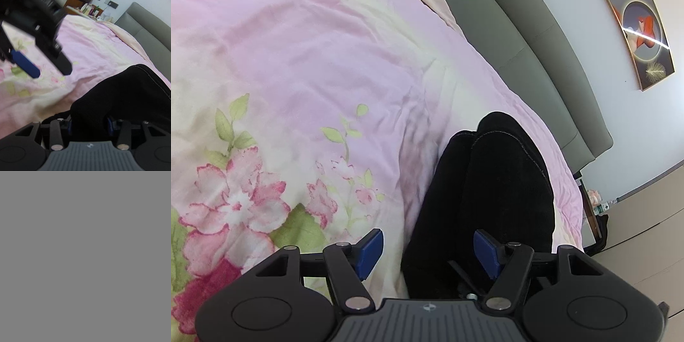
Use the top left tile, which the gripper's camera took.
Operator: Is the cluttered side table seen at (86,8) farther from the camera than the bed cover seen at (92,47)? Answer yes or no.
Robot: Yes
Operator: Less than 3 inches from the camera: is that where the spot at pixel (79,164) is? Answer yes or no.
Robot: Yes
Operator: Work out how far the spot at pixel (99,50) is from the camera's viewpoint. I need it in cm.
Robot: 43.2 centimeters
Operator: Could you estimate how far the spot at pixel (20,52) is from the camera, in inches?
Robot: 5.1 inches
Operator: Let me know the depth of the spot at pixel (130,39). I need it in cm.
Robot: 78.3 centimeters
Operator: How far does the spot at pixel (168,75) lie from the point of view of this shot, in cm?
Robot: 86.7 centimeters
